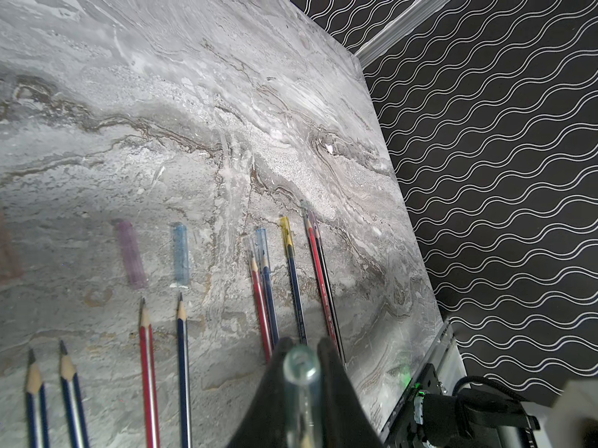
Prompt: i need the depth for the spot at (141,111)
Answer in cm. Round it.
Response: 22

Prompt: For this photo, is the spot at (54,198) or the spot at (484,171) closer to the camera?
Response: spot at (54,198)

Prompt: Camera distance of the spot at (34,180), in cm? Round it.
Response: 16

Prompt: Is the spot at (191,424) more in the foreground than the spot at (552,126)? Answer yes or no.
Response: yes

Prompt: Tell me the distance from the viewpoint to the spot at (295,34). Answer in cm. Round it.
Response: 46

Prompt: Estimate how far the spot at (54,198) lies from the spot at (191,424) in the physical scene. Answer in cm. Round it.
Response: 17

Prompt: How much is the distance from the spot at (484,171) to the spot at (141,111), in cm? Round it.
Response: 66

